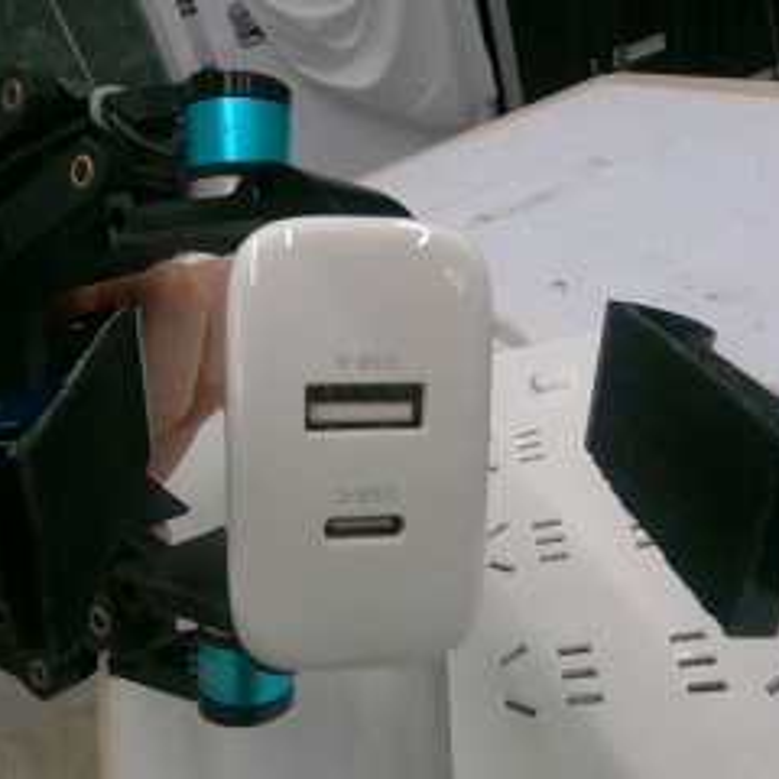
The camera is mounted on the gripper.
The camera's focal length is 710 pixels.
For a two-finger grasp, how wide is the white charger (cm)? Digits only.
2.2

I need the length of the white charger. (Unit: cm) Digits only.
3.9

